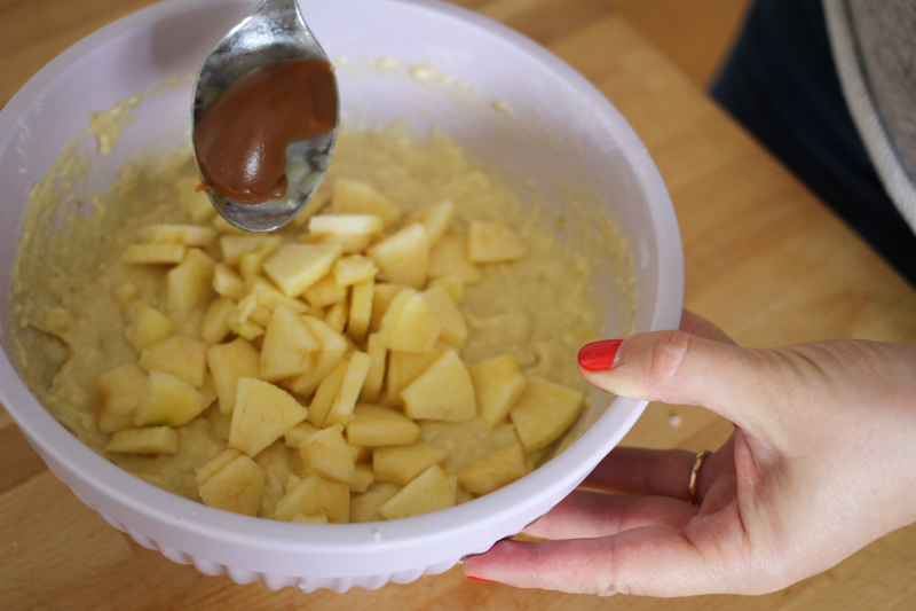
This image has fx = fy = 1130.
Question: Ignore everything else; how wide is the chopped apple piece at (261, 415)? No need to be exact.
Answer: 22 mm

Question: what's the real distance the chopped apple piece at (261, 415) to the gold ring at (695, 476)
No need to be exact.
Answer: 134 mm

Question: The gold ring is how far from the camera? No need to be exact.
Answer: 352 mm

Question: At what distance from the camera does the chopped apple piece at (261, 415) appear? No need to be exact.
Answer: 333 mm

